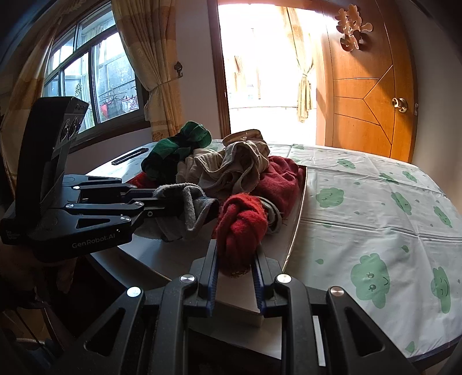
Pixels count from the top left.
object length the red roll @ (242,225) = 6 cm
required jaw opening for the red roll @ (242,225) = 3 cm
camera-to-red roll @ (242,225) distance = 10 cm
